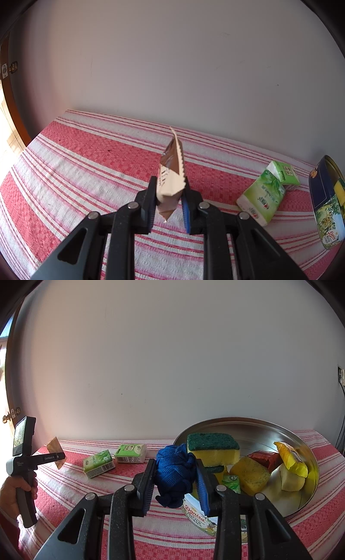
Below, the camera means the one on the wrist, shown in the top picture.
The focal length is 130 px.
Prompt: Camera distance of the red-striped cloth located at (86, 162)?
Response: 16.5 cm

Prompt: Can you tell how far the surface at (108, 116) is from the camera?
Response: 26.0 cm

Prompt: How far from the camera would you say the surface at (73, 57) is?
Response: 19.2 cm

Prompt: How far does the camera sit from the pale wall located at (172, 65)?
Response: 18.9 cm

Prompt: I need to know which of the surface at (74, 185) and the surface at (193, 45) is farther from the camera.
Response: the surface at (193, 45)

